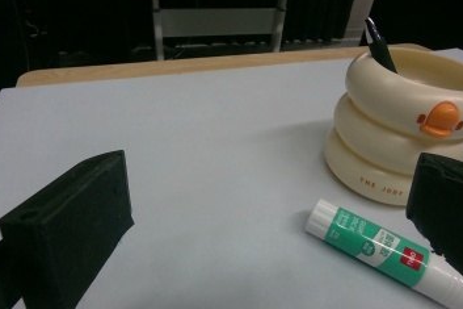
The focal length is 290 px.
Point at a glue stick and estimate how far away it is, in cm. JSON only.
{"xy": [388, 250], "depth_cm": 17.0}
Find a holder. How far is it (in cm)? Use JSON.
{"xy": [408, 132], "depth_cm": 18.6}
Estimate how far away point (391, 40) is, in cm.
118.6
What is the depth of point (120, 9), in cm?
142.1
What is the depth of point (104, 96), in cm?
32.3
